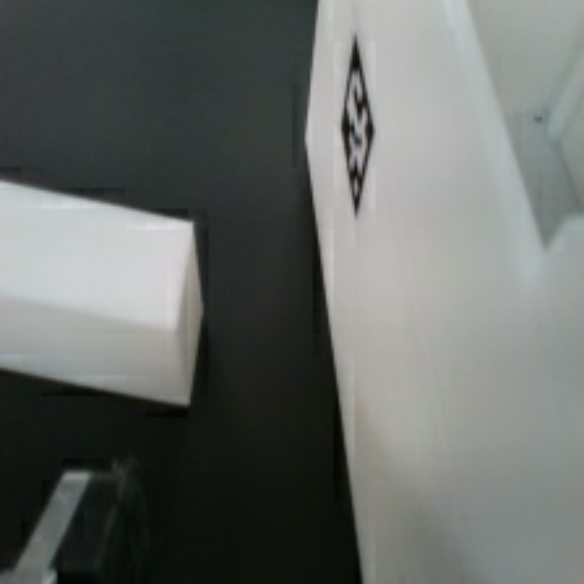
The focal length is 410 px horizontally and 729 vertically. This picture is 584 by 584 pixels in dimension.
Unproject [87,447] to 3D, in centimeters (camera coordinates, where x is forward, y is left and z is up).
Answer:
(13.1, 6.6, -2.9)

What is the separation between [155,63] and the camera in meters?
0.181

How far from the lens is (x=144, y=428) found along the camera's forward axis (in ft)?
0.442

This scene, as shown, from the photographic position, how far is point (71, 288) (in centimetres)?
11.2

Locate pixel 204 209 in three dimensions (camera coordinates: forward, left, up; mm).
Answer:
(161, 36, 17)

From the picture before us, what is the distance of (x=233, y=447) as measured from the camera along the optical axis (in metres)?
0.136

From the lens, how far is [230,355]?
0.475 ft

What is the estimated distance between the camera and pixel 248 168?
169 millimetres

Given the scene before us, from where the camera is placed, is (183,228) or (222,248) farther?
(222,248)

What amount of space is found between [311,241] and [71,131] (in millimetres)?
100

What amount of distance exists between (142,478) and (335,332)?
69 millimetres

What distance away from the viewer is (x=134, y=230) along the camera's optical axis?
11.8cm

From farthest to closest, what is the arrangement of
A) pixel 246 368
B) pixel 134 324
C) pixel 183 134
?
pixel 183 134
pixel 246 368
pixel 134 324

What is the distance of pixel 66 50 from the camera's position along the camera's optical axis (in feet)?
0.586

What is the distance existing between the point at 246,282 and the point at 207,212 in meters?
0.024

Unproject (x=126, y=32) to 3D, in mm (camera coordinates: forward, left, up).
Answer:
(185, 76, 64)

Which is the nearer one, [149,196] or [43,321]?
[43,321]

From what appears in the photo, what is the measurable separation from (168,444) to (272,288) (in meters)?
0.048

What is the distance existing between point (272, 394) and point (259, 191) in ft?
0.163

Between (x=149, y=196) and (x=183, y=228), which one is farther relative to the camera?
(x=149, y=196)

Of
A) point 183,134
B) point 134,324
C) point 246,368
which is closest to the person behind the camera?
point 134,324

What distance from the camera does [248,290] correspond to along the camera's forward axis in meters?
0.153

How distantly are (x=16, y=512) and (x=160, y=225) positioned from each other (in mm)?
66
